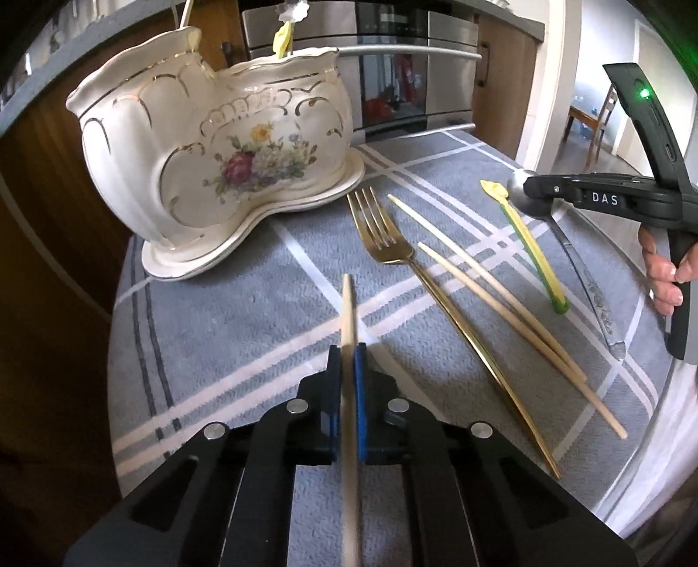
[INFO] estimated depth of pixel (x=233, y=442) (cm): 7
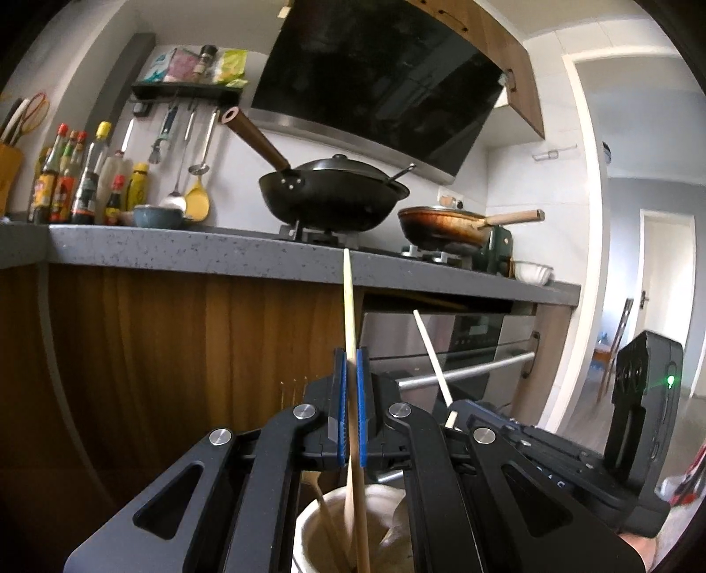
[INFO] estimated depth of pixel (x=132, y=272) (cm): 24
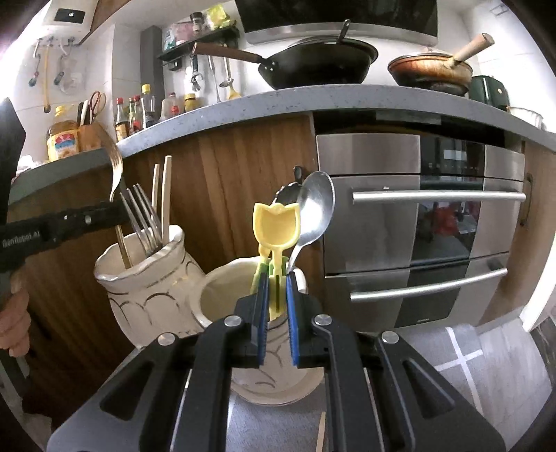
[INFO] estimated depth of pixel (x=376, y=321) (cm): 48
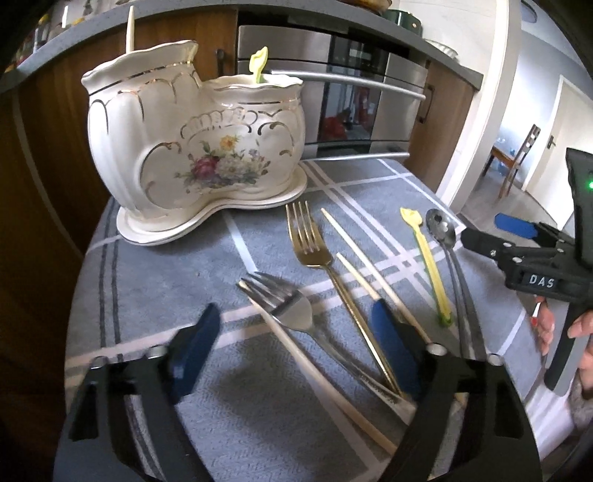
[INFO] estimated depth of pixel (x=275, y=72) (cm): 33
